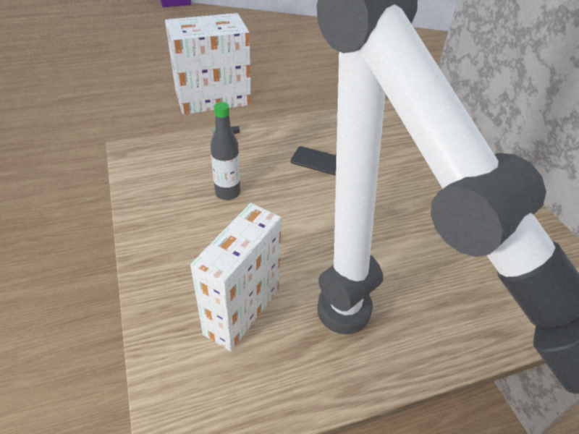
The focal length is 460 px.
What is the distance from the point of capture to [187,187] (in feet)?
3.583

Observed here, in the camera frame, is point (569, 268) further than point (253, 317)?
No

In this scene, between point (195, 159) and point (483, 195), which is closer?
point (483, 195)

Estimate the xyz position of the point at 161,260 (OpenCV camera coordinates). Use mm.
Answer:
(-260, 87, 938)

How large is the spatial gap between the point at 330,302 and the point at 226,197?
0.387 metres

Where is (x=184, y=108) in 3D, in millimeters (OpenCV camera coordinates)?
(-532, -550, 2356)

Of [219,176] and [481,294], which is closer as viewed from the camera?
[481,294]

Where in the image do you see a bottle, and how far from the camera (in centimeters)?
(224, 155), 97.6 centimeters

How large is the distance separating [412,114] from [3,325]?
1.536 meters

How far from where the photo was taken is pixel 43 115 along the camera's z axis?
232.4 cm

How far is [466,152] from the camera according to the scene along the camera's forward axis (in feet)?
1.462

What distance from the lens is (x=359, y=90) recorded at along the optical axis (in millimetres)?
545

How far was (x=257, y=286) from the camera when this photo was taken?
0.788 metres

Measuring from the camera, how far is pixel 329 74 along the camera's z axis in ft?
8.959

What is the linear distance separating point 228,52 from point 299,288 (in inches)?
64.68

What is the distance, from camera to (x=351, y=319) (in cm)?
81.8

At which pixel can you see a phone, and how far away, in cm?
(315, 160), 117.1 cm

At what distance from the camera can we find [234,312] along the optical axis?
29.26 inches

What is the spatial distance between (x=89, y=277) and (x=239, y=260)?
115.7 centimetres
